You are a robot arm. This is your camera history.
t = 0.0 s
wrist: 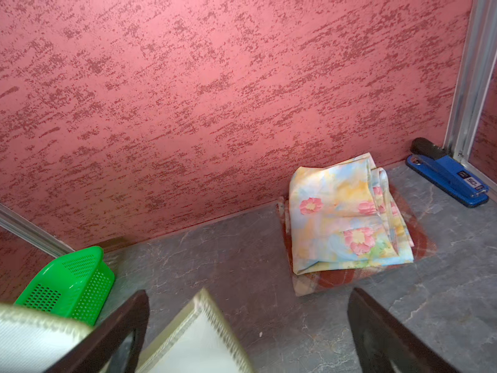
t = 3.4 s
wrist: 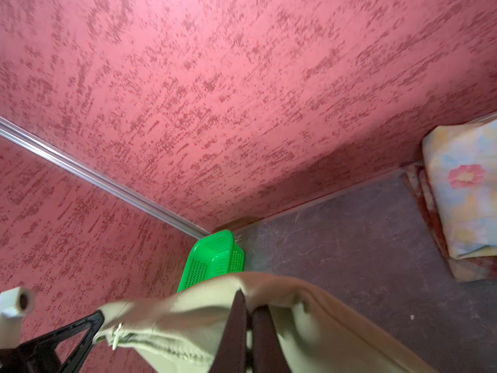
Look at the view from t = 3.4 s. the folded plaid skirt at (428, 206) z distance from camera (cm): 39.7
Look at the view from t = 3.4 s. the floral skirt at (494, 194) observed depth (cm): 31.0
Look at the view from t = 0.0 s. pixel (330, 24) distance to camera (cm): 34.7
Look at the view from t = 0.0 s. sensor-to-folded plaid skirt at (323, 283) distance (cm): 37.2
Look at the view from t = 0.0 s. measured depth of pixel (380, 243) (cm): 31.7
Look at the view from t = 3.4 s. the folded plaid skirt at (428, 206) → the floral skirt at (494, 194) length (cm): 9.3
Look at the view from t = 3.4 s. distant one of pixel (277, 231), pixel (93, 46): pixel (277, 231)
